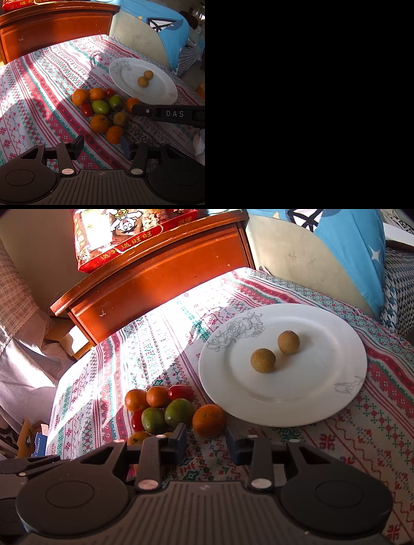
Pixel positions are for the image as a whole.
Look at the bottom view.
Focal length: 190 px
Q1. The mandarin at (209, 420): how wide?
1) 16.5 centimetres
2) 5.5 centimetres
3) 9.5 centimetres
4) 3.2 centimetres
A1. 4)

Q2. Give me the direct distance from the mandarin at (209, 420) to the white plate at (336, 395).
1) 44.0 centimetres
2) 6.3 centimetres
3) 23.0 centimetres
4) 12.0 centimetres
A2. 4)

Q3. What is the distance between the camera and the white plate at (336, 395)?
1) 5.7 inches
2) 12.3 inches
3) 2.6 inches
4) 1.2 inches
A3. 1)

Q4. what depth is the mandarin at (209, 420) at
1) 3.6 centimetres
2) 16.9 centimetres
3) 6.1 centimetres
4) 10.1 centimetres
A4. 2)

